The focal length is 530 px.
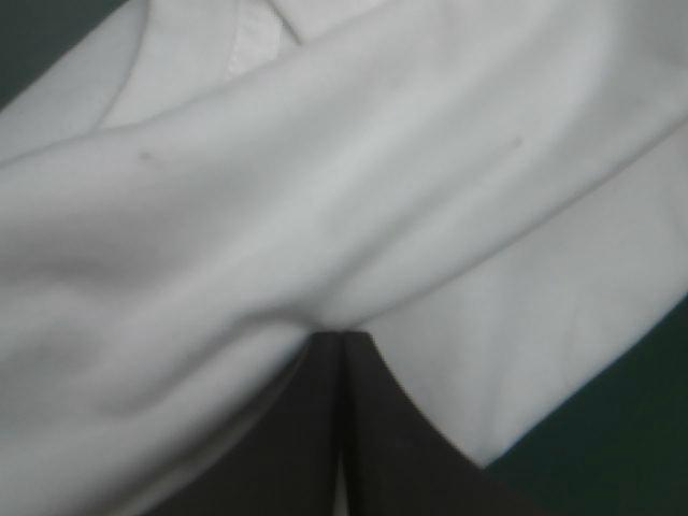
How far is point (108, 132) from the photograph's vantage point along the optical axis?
102mm

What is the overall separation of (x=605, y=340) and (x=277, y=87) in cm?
11.1

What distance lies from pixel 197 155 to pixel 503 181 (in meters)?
0.073

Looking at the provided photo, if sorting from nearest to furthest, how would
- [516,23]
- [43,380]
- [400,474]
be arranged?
[400,474], [43,380], [516,23]

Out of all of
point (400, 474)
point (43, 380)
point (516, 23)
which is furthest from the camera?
point (516, 23)

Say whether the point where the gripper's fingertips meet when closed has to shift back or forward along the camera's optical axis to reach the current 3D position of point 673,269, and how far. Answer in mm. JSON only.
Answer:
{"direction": "forward", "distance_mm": 34}

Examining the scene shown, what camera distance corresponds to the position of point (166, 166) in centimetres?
10.2

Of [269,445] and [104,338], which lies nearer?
[269,445]

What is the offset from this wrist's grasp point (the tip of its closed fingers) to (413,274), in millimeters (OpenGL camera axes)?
(16, 21, -4)

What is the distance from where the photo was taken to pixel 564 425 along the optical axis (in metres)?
0.147

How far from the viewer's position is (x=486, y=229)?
0.423 feet

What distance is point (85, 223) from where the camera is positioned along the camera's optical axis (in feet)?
0.322

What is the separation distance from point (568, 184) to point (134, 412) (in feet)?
0.373

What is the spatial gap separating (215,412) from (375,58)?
0.084 m

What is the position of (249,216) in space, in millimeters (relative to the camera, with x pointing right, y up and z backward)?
(-19, 3, -111)

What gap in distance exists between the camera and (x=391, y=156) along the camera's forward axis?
4.75 inches

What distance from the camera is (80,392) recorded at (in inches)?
3.97

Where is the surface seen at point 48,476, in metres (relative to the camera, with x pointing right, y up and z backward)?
(-0.053, -0.045, -0.098)

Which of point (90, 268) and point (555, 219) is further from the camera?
point (555, 219)

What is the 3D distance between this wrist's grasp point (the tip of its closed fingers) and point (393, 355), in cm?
1.4

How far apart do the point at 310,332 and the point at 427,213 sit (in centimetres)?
3.9

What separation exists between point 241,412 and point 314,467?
0.159 feet

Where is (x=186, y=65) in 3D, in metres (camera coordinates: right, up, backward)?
(-0.031, 0.034, -0.109)

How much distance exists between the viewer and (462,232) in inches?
4.99

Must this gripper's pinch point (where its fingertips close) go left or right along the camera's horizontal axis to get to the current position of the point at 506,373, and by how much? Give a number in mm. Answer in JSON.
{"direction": "right", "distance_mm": 42}

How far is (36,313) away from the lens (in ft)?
0.320
